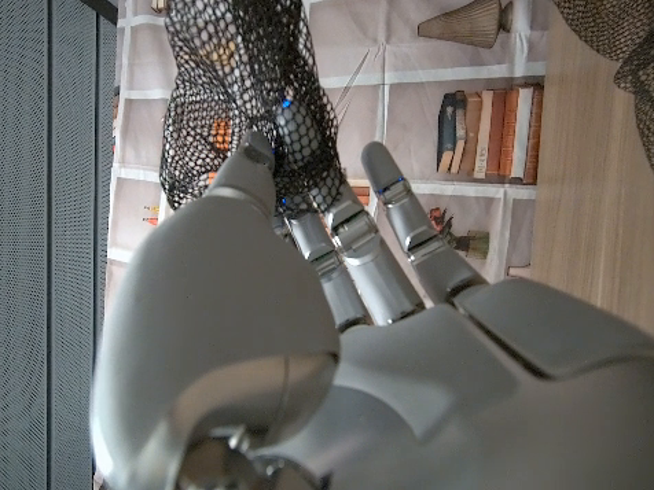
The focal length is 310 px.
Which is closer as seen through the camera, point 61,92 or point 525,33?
point 525,33

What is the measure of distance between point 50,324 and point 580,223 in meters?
1.587

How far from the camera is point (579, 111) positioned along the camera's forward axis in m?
0.385

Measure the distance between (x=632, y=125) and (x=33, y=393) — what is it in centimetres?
167.3

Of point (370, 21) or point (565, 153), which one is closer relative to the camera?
point (565, 153)

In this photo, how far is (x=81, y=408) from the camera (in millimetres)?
1205

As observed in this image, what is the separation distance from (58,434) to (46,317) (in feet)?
1.433

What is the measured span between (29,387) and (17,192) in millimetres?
663

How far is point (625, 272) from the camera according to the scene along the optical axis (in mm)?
291

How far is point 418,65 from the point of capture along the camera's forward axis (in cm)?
53.9

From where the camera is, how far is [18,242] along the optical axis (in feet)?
3.338

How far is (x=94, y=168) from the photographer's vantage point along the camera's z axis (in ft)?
4.213

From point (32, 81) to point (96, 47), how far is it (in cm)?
35.7

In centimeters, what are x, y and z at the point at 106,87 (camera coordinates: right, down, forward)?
(-102.2, -67.1, 134.1)

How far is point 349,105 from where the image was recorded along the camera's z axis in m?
0.563

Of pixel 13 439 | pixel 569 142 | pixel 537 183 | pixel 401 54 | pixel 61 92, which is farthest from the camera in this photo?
pixel 61 92

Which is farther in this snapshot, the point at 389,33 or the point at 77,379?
the point at 77,379

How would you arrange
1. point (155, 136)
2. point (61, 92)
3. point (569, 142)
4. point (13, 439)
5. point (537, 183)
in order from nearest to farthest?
point (569, 142) < point (537, 183) < point (155, 136) < point (13, 439) < point (61, 92)

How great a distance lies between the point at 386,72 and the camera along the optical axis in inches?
21.68

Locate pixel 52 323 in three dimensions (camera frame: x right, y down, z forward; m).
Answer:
(-1.089, 0.285, 1.113)

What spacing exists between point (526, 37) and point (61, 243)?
1552 mm

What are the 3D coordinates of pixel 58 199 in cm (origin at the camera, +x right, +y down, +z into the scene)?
(-108.4, -16.8, 114.3)

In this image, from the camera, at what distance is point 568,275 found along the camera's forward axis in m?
0.382
